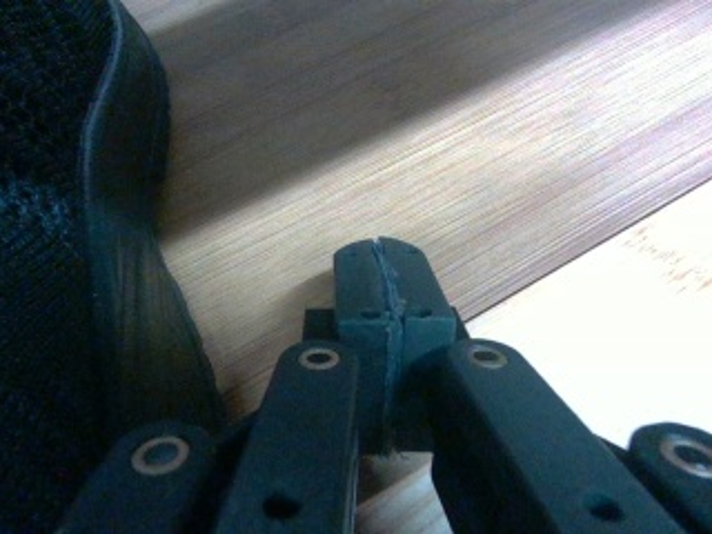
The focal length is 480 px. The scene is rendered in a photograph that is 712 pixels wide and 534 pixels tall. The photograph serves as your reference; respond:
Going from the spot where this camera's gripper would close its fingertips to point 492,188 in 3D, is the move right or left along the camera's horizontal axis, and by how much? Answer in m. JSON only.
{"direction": "right", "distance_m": 0.033}

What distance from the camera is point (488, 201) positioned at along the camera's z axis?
129 millimetres

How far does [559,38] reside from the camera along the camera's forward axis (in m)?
0.157

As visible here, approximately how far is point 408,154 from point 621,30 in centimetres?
8.2

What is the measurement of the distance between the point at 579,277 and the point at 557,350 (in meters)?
0.020

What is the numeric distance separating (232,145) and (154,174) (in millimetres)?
25

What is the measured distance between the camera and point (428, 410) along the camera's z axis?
77 mm

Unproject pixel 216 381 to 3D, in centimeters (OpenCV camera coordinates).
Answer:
(-3.3, 2.7, 11.1)

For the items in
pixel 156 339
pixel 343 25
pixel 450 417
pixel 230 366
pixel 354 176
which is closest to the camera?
pixel 450 417

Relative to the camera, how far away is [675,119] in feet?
0.450

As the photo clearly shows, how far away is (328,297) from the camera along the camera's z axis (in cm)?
11.9

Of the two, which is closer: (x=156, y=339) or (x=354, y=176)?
(x=156, y=339)

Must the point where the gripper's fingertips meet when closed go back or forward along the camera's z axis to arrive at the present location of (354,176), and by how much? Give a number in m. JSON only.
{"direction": "forward", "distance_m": 0.023}

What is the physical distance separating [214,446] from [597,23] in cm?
17.1

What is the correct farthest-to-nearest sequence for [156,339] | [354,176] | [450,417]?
1. [354,176]
2. [156,339]
3. [450,417]

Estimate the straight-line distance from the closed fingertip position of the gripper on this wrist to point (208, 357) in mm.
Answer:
41

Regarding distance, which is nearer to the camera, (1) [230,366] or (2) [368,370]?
(2) [368,370]

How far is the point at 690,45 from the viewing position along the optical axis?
0.150 metres

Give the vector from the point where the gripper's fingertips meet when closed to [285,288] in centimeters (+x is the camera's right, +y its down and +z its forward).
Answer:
(-2.1, -0.2, 0.8)

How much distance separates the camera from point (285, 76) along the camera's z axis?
160 millimetres

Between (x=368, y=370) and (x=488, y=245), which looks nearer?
(x=368, y=370)

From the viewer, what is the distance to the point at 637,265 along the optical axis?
0.117 m

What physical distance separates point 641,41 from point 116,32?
0.510 feet

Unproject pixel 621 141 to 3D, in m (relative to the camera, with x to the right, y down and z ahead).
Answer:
(0.072, -0.034, 0.135)

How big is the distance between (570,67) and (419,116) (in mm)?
49

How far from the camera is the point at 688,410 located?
4.03 inches

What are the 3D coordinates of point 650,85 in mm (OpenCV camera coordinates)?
(85, -53, 144)
